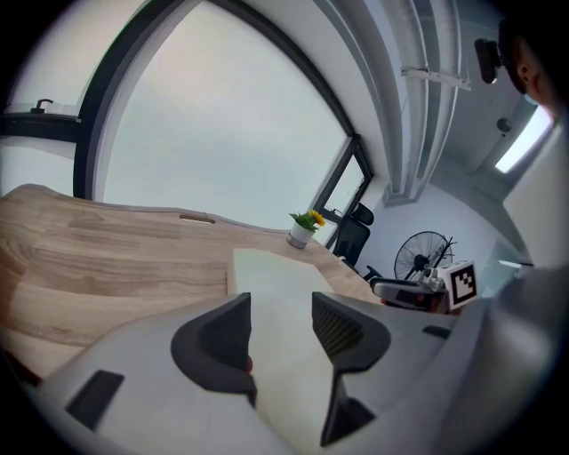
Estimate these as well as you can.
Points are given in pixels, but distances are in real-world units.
> How far does pixel [316, 189] sit from pixel [190, 269]? Tell me briefly.
Estimated: 130.2 centimeters.
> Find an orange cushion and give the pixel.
I can't answer that: there isn't an orange cushion in the photo.
> Do you have the board in sight?
Yes.
